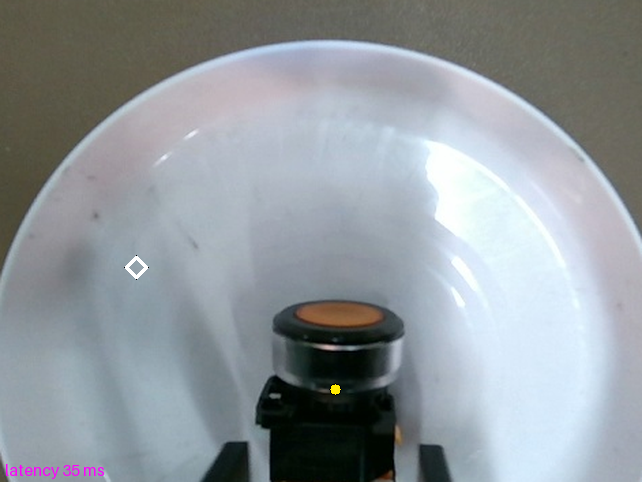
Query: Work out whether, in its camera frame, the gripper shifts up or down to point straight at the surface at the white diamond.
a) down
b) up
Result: b) up
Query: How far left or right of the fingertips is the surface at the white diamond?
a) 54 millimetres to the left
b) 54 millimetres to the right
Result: a) 54 millimetres to the left
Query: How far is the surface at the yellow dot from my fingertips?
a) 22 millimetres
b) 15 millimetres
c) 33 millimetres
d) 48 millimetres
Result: d) 48 millimetres
